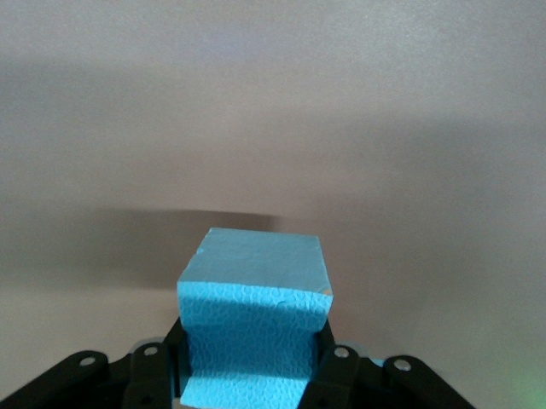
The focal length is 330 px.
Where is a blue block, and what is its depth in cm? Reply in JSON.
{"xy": [254, 291], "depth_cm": 12.2}
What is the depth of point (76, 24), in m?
0.165
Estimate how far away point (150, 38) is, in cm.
17.0
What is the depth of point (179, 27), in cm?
16.9
